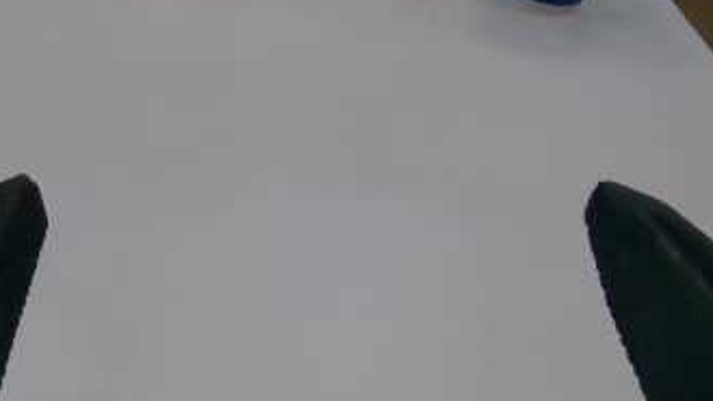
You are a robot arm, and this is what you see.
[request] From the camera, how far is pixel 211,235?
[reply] 30.4 cm
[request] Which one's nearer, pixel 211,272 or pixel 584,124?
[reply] pixel 211,272
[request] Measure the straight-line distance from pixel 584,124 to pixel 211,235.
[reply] 23.4 cm
